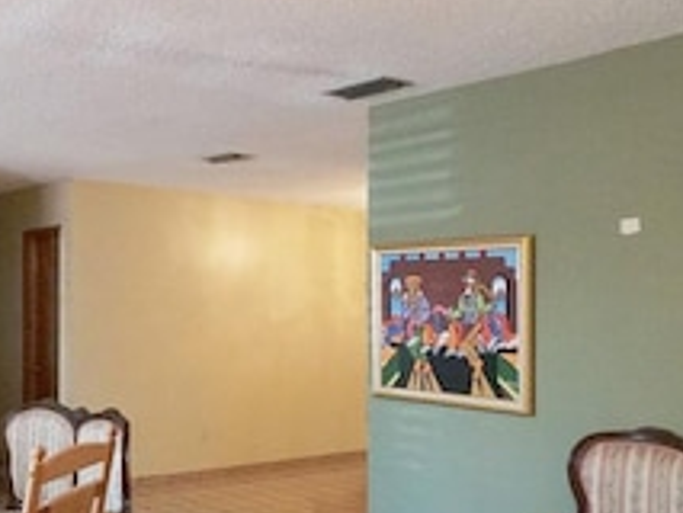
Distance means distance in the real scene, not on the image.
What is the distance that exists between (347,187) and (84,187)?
2.03 m

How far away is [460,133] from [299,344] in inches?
169

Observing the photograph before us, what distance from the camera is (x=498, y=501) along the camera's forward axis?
3789mm

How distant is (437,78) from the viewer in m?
3.94

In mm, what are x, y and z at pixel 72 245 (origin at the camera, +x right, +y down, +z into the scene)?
(-2060, -81, 6644)

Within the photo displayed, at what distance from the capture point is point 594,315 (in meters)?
3.58

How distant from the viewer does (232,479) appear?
727cm

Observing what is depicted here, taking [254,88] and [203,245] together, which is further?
[203,245]

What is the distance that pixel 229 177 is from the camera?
661 centimetres

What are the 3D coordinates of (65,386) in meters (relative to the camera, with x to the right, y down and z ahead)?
(-2.13, 1.00, 6.64)

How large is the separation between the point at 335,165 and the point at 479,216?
2.28m

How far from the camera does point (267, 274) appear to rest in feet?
25.8

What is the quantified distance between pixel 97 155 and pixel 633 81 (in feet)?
11.0

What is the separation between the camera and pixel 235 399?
24.8 feet

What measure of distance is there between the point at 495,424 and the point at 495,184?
1006 mm

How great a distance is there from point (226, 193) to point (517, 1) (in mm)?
4724

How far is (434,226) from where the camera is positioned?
164 inches

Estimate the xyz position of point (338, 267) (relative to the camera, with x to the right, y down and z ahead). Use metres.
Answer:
(-0.08, 0.12, 8.40)

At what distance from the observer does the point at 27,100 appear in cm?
414
